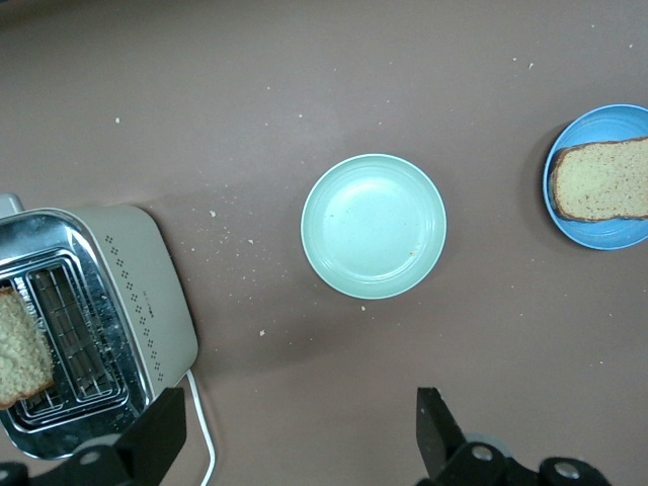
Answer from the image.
What distance is the slice near <602, 181> from the camera at? Roughly is fine.
21 inches
What's the camera's distance to the plate near <608, 228>? Roughly is fine.
22 inches
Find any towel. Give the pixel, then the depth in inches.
Not in this picture
